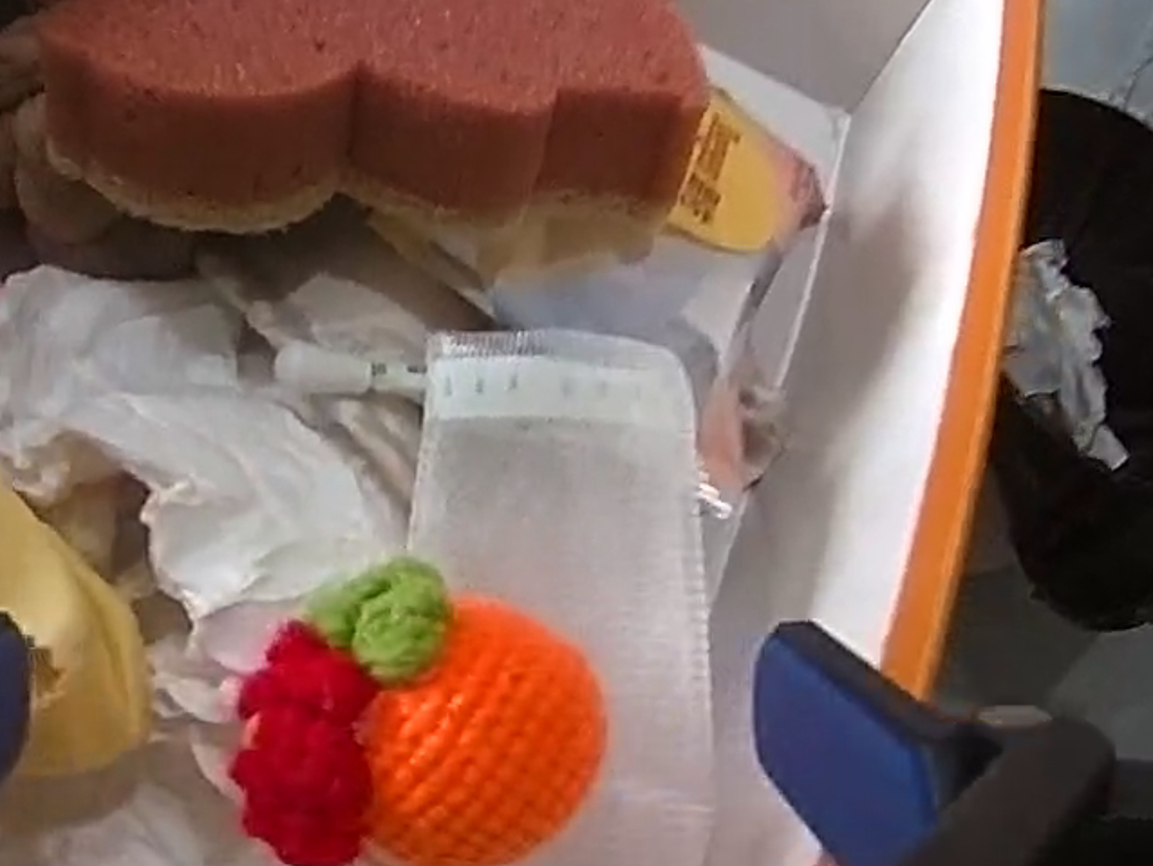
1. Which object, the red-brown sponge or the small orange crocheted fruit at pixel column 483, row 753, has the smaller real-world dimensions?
The small orange crocheted fruit.
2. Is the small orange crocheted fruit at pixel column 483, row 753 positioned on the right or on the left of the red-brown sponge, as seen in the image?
Right.
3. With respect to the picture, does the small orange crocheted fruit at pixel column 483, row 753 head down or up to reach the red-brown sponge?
Up.
